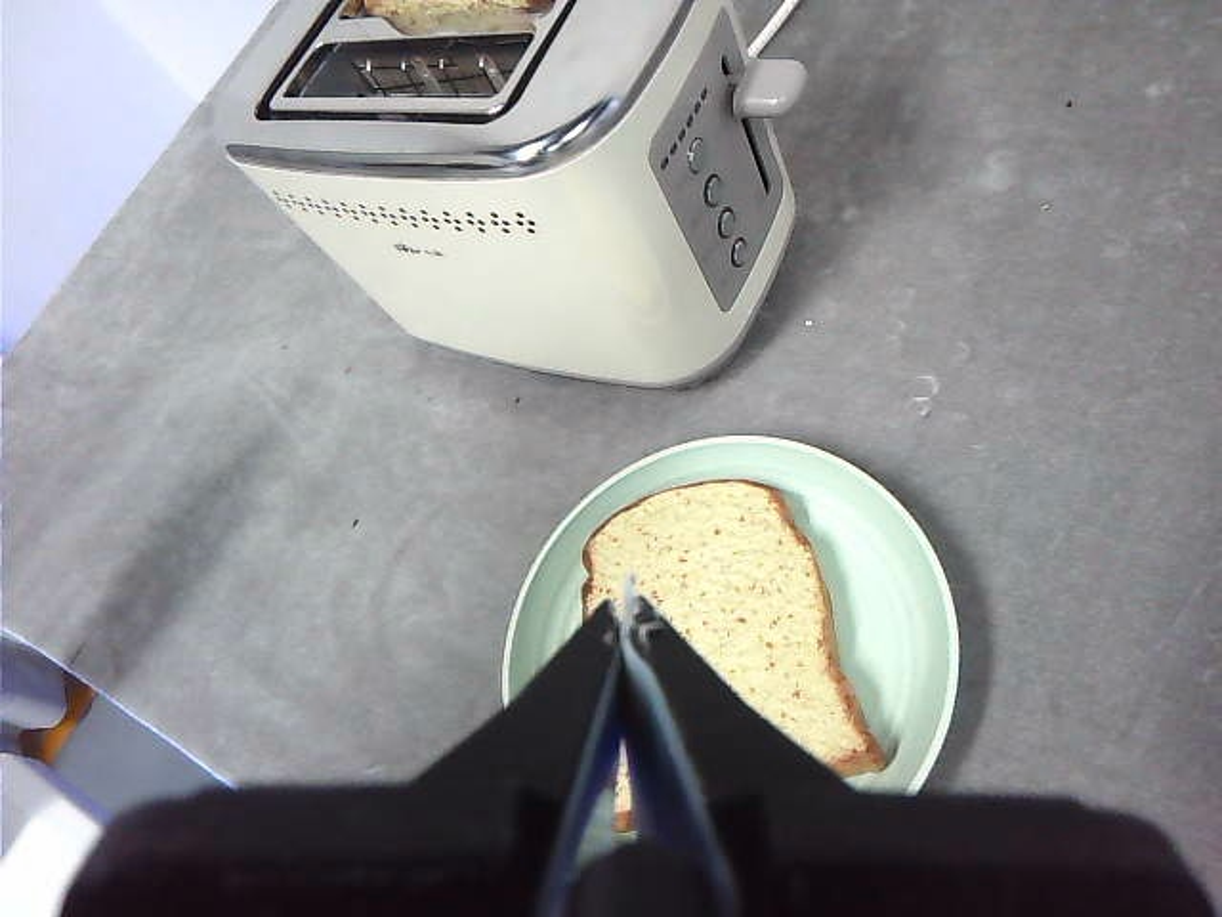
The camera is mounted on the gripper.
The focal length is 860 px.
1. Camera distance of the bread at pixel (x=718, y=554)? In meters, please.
0.39 m
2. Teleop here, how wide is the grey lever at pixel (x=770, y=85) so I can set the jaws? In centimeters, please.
3 cm
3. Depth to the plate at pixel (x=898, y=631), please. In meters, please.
0.36 m
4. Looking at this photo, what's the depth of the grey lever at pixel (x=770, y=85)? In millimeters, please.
370 mm
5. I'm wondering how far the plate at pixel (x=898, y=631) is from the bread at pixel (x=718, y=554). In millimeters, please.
83 mm
